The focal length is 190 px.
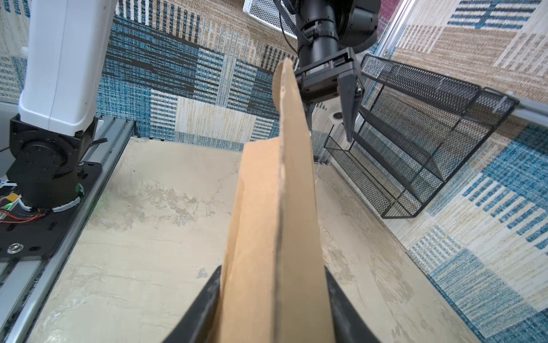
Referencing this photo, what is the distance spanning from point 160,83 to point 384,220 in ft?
2.584

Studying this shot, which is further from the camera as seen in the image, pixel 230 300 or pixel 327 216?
pixel 327 216

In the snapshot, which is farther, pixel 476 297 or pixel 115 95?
pixel 115 95

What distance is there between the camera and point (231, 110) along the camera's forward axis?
2.120 feet

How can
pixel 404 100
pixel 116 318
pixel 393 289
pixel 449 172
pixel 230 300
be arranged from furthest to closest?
pixel 404 100 > pixel 449 172 > pixel 393 289 > pixel 116 318 > pixel 230 300

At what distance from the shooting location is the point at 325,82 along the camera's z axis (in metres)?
0.254

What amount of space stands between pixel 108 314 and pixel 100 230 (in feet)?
0.420

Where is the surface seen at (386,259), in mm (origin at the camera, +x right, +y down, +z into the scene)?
(288, 212, 480)

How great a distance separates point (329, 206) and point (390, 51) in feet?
1.781

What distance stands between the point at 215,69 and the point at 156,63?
0.151 m

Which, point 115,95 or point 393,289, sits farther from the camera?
point 115,95

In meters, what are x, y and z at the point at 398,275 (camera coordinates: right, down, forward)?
(0.300, 0.233, 0.452)

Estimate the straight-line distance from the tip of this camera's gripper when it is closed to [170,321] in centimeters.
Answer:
24.5

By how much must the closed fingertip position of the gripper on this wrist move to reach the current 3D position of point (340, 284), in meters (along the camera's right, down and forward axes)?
(0.138, 0.163, 0.286)

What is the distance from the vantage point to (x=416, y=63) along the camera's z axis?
58.5 centimetres

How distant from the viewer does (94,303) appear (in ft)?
0.789

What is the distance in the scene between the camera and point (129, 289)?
0.862 feet

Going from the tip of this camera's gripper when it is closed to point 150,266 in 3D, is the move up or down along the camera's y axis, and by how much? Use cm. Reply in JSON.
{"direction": "down", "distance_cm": 8.8}

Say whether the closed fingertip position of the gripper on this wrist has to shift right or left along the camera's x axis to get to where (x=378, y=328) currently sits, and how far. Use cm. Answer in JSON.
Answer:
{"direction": "right", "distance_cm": 18.9}

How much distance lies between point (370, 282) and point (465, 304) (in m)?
0.244

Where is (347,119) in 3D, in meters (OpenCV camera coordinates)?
(0.097, -0.059, 0.246)

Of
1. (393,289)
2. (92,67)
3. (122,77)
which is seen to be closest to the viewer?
(92,67)

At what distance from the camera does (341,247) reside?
46.1 cm

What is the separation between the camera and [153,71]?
1.730 feet

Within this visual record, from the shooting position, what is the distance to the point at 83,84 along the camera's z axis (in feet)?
0.713

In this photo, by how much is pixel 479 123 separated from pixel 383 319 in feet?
1.386

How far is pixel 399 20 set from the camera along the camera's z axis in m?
0.628
